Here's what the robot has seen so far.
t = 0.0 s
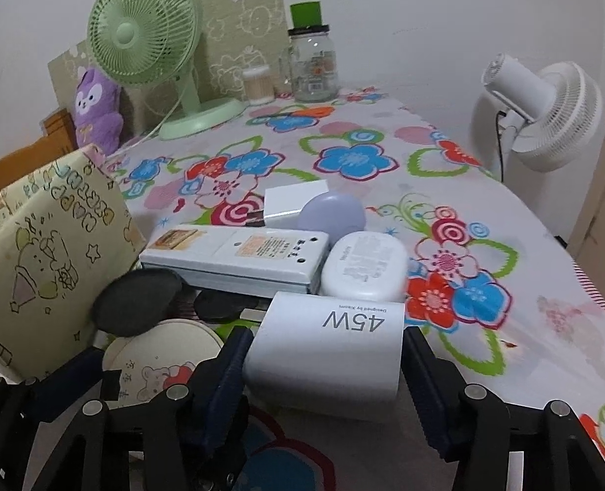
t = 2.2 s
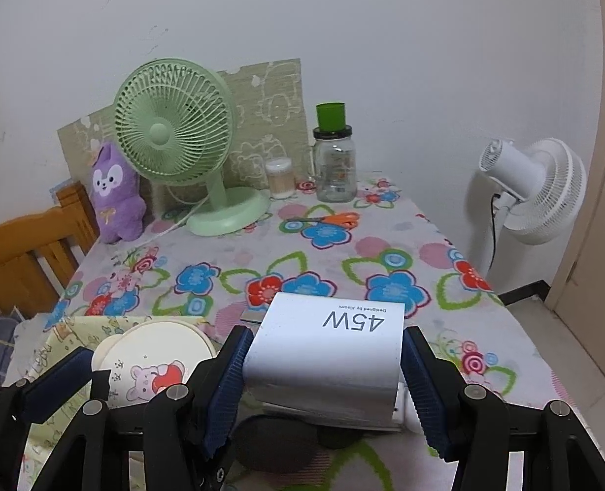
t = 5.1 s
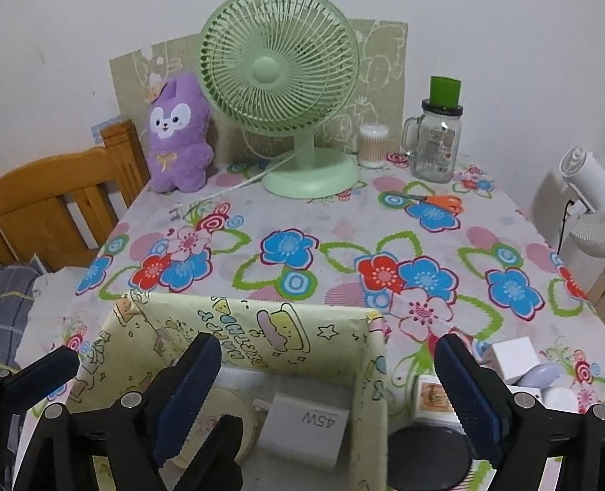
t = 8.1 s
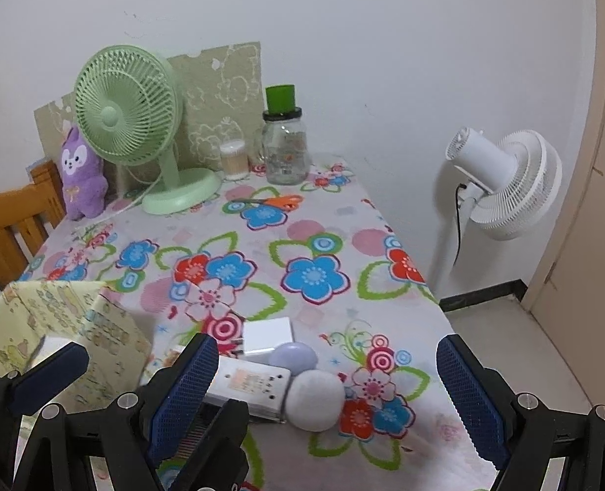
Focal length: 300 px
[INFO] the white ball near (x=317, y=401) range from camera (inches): 8.4
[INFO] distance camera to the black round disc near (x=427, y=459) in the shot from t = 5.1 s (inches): 6.4
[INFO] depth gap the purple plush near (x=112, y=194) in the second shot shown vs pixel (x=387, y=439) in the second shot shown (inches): 12.7
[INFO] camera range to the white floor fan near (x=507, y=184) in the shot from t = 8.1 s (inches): 21.7
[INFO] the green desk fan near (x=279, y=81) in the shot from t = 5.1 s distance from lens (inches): 12.8
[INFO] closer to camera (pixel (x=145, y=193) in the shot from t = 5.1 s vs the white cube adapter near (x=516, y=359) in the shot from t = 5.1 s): white cube adapter near (x=516, y=359) in the shot from t = 5.1 s
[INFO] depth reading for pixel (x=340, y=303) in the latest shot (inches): 12.7
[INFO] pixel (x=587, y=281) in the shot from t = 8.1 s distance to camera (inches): 29.0
